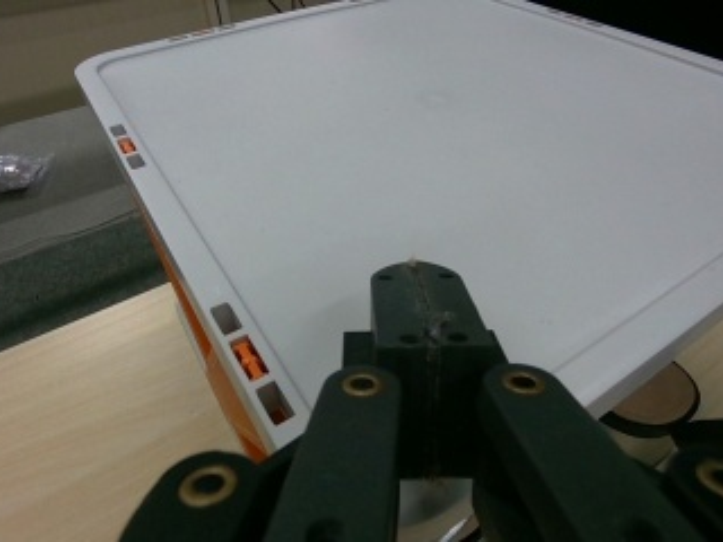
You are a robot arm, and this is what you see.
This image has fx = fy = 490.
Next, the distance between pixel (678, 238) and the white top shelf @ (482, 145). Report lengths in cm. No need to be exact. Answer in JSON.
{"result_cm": 7}
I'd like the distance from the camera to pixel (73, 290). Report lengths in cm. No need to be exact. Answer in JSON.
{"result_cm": 126}
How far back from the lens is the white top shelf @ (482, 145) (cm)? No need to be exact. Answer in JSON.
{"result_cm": 17}
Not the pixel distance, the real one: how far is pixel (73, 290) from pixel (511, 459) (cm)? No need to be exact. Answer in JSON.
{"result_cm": 142}
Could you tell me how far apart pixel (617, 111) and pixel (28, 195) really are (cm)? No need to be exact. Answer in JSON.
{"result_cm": 181}
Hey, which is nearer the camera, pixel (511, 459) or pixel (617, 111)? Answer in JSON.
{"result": "pixel (511, 459)"}
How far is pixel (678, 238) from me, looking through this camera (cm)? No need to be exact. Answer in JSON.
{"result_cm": 13}
